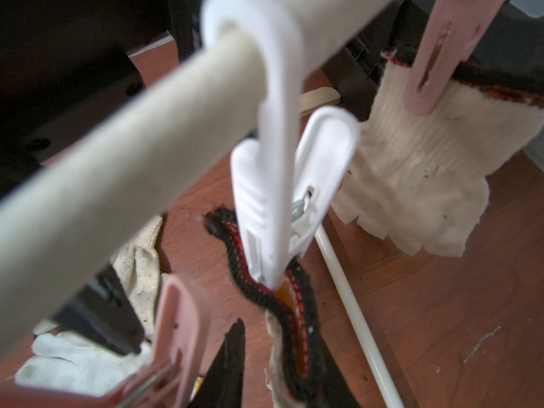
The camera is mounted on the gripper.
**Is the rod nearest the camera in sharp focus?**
No, it looks blurry.

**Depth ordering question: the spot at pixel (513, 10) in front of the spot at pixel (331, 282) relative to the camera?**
yep

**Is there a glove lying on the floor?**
Yes, on the left side.

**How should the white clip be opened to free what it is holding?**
Squeeze its two upper handles together.

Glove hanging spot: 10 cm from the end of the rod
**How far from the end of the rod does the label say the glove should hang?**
The label says the glove should hang 10 cm from the end of the rod.

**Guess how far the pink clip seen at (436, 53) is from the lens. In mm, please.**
99

